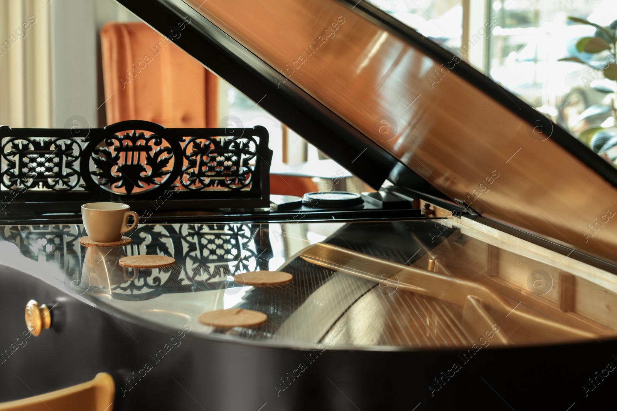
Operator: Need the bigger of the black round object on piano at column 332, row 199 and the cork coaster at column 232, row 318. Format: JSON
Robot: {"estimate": "black round object on piano"}
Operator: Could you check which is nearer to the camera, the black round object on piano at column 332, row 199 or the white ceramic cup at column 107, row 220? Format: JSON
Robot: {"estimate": "white ceramic cup"}
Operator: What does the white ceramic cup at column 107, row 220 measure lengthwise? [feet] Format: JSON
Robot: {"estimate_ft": 0.3}
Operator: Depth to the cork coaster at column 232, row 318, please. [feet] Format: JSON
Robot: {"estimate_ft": 3.9}
